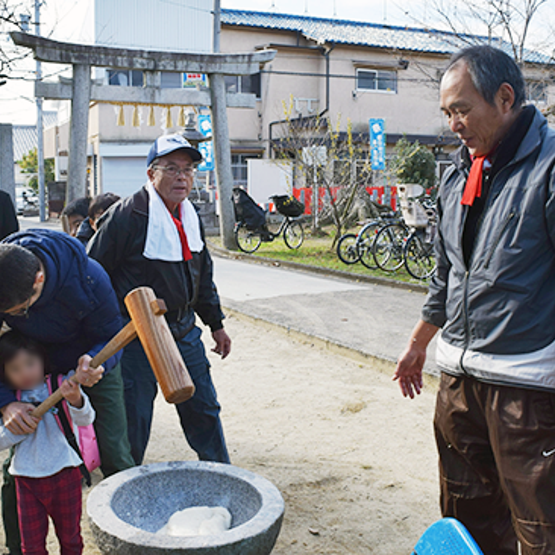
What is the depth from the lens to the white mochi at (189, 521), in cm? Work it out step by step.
Edge pixels: (157, 532), (230, 528)
Physical size across the view ≈ 27.6 cm
Apparent size = √((230 − 157)² + (532 − 528)²) = 73 px
Focal length ≈ 650 px
Depth = focal length × physical size ÷ apparent size = 650 × 27.6 ÷ 73 = 245.8 cm
